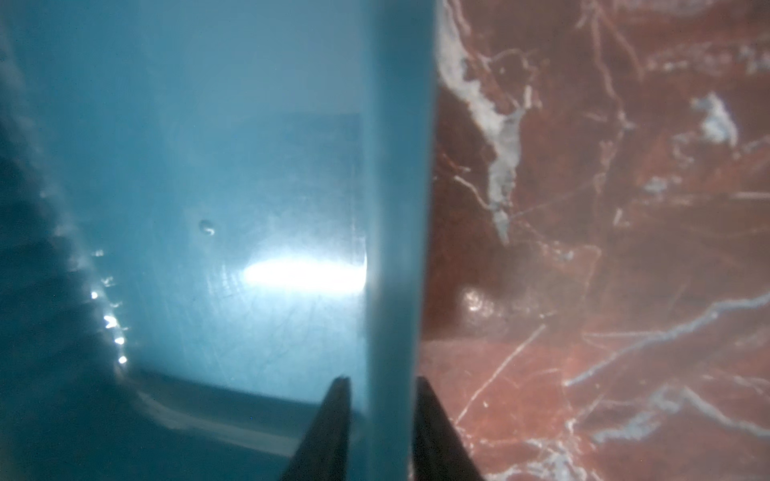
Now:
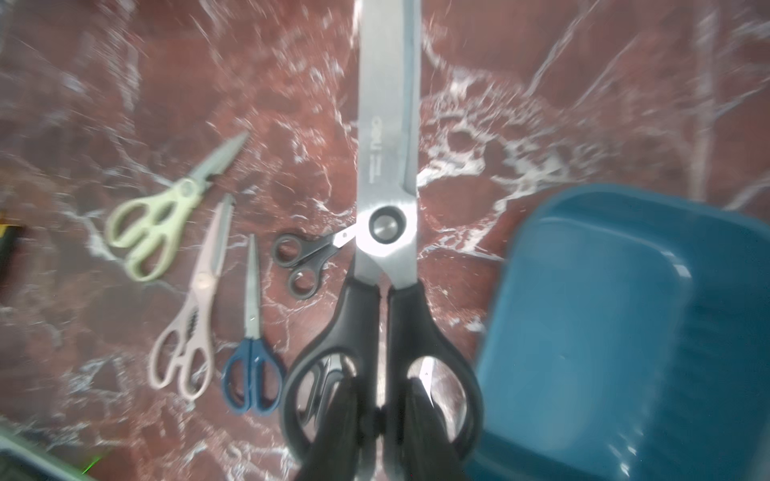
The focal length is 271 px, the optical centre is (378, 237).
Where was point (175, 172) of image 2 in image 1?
out of view
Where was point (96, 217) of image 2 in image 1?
out of view
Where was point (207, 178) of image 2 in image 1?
out of view
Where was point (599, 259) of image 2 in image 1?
out of view
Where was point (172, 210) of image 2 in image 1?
out of view
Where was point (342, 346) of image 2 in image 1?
moved
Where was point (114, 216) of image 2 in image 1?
out of view
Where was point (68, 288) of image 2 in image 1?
out of view
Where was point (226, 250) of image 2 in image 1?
out of view
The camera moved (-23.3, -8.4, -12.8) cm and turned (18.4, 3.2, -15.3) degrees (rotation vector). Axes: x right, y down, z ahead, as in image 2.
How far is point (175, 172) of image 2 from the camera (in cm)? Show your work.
Match in image 1: out of view, so can't triangulate
Estimated depth: about 29.7 cm
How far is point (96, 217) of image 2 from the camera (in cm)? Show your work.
Match in image 1: out of view, so can't triangulate
Estimated depth: about 31.5 cm
